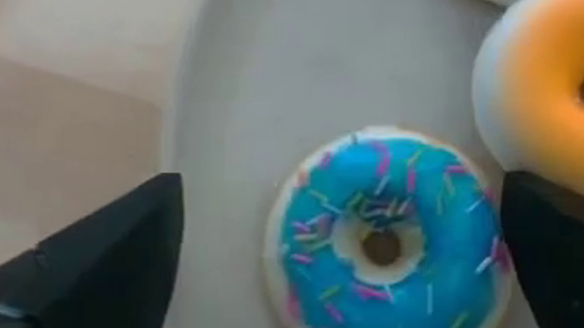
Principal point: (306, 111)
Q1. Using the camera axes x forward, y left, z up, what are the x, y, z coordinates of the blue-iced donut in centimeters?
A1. [11.2, -1.7, -3.2]

